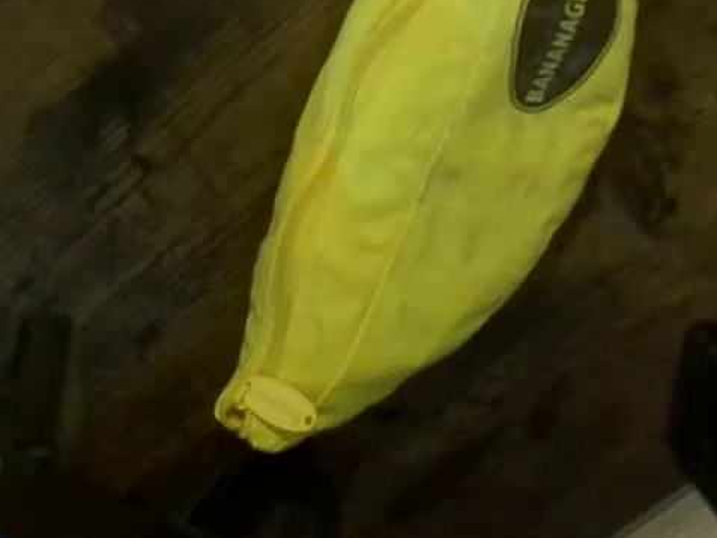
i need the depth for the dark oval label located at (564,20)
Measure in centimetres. 32.0 cm
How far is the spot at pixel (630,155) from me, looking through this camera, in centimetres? 39.3 cm
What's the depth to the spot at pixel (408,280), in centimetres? 33.0 cm
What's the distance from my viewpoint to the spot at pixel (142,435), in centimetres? 38.5 cm
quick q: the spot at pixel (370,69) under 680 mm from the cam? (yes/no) Yes
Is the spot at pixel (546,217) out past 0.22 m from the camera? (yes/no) Yes
